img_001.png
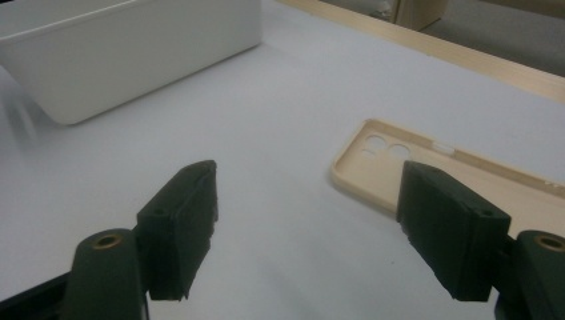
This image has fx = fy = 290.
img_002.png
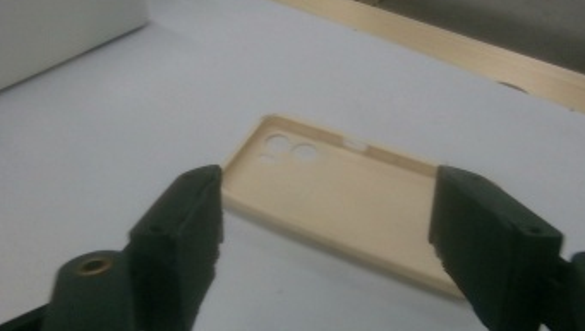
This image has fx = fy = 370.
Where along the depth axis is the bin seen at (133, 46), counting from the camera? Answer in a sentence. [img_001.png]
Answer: I'd estimate 28.4 cm.
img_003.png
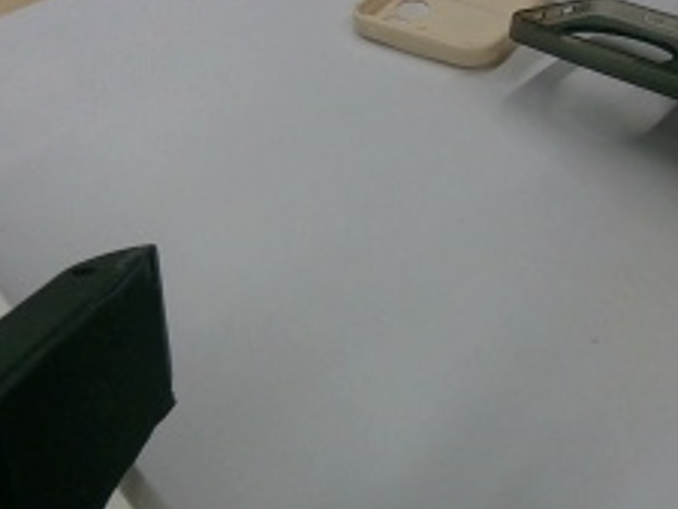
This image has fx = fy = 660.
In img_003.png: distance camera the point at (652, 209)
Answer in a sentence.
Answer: The camera is 24.3 cm from the point at (652, 209).
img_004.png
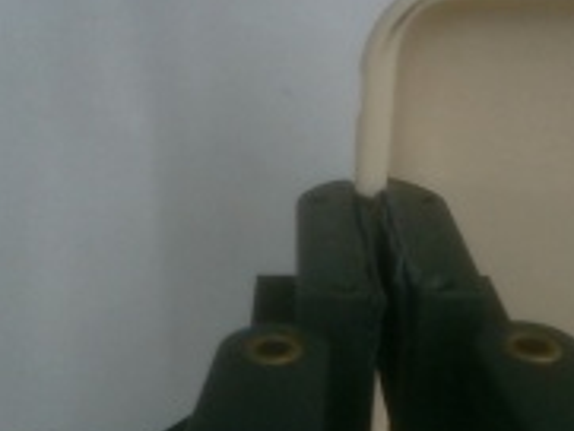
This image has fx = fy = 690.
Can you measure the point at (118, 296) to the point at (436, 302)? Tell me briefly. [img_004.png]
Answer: Somewhere around 11.4 cm.
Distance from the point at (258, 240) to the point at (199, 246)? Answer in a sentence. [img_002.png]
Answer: That's roughly 13.8 cm.
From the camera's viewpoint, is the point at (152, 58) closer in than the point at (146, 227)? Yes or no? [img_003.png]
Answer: no
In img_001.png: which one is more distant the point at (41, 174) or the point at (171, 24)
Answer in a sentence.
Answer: The point at (171, 24) is farther.
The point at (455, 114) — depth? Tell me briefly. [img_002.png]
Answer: Roughly 28.4 cm.
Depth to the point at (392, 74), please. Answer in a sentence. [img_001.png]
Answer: Its depth is about 32.9 cm.
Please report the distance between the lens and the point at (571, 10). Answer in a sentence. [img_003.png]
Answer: It's 26.8 cm away.
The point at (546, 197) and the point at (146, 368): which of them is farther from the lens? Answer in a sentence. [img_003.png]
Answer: The point at (546, 197) is the more distant one.
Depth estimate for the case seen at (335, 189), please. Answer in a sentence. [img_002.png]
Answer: It's 23.5 cm away.
